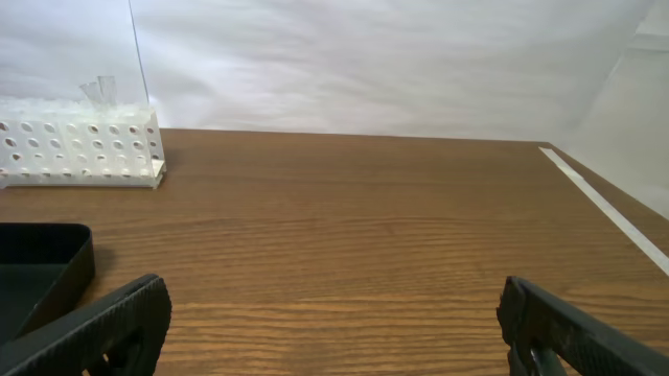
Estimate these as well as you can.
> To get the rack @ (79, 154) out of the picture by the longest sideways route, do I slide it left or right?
right
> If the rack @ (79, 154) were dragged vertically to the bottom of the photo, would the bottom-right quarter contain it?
no
